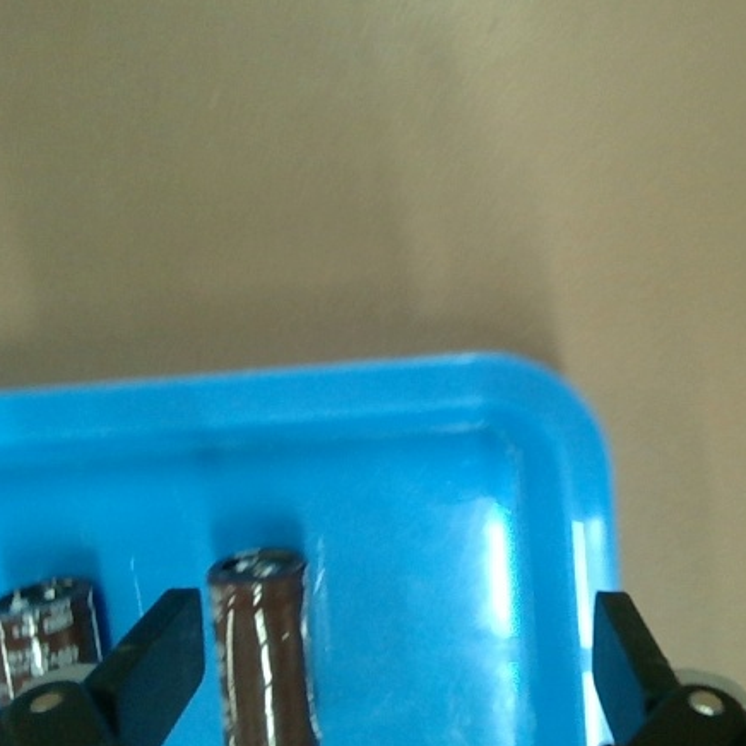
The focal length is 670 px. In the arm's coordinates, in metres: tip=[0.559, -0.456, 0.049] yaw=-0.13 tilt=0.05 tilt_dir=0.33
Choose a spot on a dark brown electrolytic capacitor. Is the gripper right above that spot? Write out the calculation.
Dark brown electrolytic capacitor: pixel (257, 587)
Going straight down, the gripper lands at: (401, 557)
Gap right in the image: about -0.038 m
Gap up in the image: about 0.005 m (measured parallel to the ground, though from here the point appears below the landing spot)
Image right, in the arm's axes = (cos(yaw), sin(yaw)) = (cos(-0.13), sin(-0.13)) = (0.992, -0.130)
Image up, in the arm's axes = (-sin(yaw), cos(yaw)) = (0.130, 0.992)
Move = gap right * image right + gap up * image up = -0.038 * (0.992, -0.130) + 0.005 * (0.130, 0.992) = (-0.037, 0.010) m
New position = tip + move = (0.559, -0.456) + (-0.037, 0.010) = (0.522, -0.446) m
Length of the move = sqrt((-0.037)^2 + 0.010^2) = 0.038 m
Lined up (within 0.02 m)? 0.038 >= 0.02, so no
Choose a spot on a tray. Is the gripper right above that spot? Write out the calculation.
Tray: pixel (440, 485)
Going straight down, the gripper lands at: (401, 557)
Gap right in the image: about 0.013 m
Gap up in the image: about 0.024 m
Image right, in the arm's axes = (cos(yaw), sin(yaw)) = (cos(-0.13), sin(-0.13)) = (0.992, -0.130)
Image up, in the arm's axes = (-sin(yaw), cos(yaw)) = (0.130, 0.992)
Move = gap right * image right + gap up * image up = 0.013 * (0.992, -0.130) + 0.024 * (0.130, 0.992) = (0.016, 0.022) m
New position = tip + move = (0.559, -0.456) + (0.016, 0.022) = (0.575, -0.434) m
Length of the move = sqrt(0.016^2 + 0.022^2) = 0.027 m
Lined up (within 0.02 m)? 0.027 >= 0.02, so no
